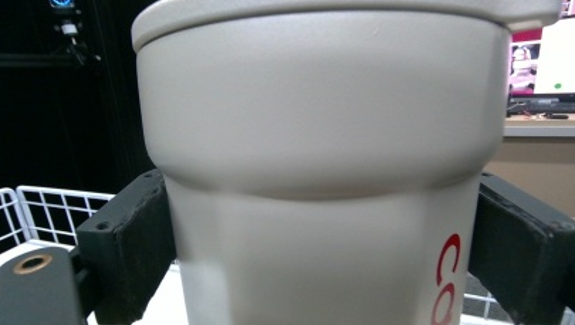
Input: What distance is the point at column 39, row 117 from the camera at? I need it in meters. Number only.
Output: 1.025
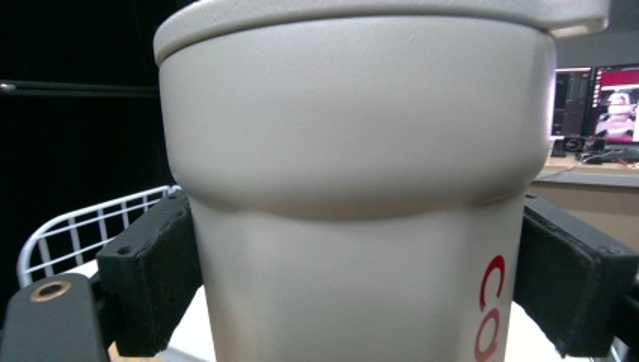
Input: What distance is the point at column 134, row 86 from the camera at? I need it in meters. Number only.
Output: 1.174
